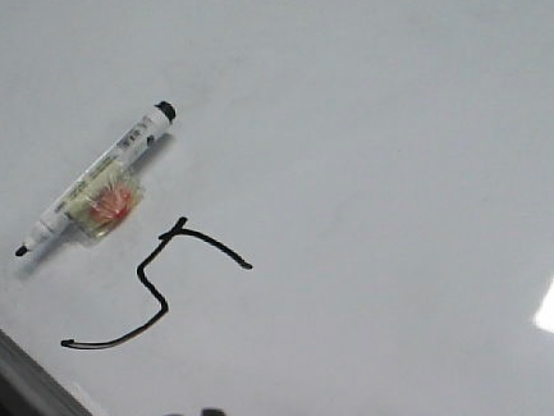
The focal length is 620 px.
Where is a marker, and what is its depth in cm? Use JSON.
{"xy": [97, 201], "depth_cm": 39.0}
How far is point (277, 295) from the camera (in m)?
0.326
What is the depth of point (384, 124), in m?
0.348
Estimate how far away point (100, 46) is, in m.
0.479
